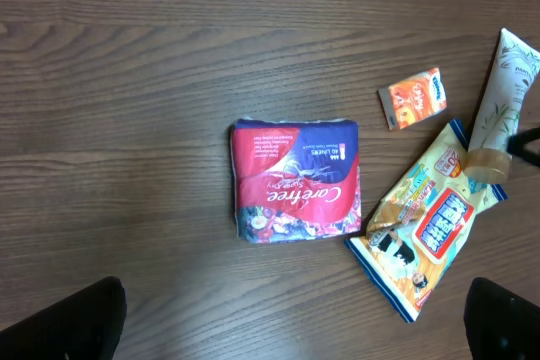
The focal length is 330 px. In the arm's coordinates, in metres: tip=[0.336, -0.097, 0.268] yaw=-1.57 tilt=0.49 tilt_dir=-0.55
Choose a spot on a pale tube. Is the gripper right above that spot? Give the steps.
Pale tube: pixel (504, 90)
Where the gripper would land: (221, 199)
Gap right in the image ≈ 0.345 m
Gap up in the image ≈ 0.136 m
Image right, in the arm's axes = (cos(yaw), sin(yaw)) = (cos(-1.57), sin(-1.57)) = (0.001, -1.000)
Image up, in the arm's axes = (-sin(yaw), cos(yaw)) = (1.000, 0.001)
Move = gap right × image right + gap up × image up = 0.345 × (0.001, -1.000) + 0.136 × (1.000, 0.001) = (0.136, -0.345) m
Goal = tip + move = (0.336, -0.097) + (0.136, -0.345) = (0.472, -0.442) m
Distance to move = √(0.136² + (-0.345)²) = 0.371 m
Lined up (within 0.02 m)? 0.371 ≥ 0.02, so no
